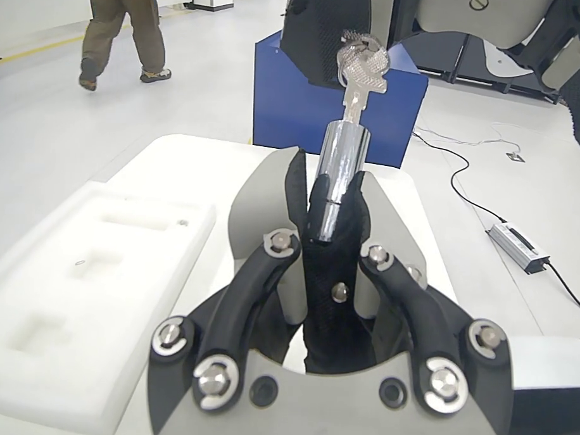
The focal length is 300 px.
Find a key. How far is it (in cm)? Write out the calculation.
Position in the image: (364, 61)
Opposite edges: (339, 78), (384, 78)
Size in the image = 384 - 339 = 45 px
True size ≈ 2.1 cm
Distance = focal length × true size / size in the image = 300 × 2.1 / 45 = 14.0 cm
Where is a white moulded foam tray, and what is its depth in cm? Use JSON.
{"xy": [49, 341], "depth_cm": 27.2}
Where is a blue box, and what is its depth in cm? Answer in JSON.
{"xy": [294, 111], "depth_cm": 74.9}
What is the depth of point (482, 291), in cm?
122.4
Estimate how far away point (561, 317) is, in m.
1.177
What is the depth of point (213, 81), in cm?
268.3
